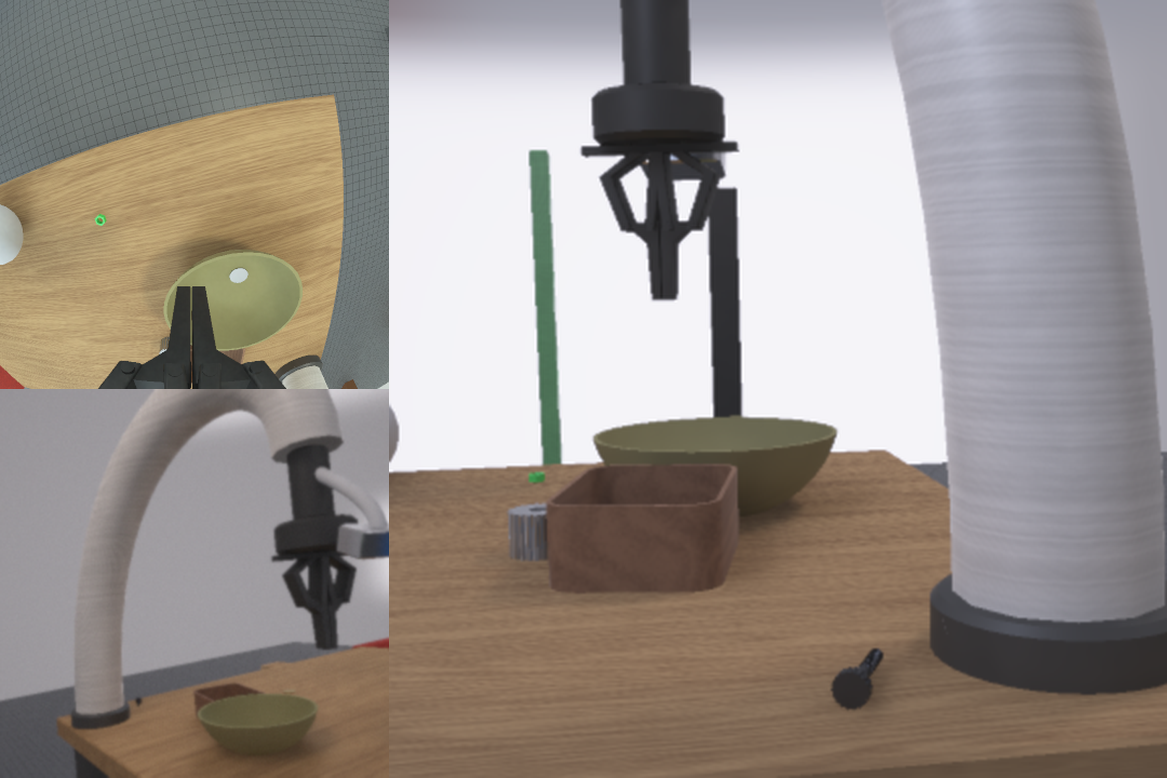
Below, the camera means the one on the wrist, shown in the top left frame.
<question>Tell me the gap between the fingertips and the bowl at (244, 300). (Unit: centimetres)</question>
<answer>Roughly 16.9 cm</answer>
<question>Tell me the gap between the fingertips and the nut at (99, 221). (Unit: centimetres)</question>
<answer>Roughly 14.4 cm</answer>
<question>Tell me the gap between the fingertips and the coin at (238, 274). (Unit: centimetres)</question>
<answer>Roughly 13.9 cm</answer>
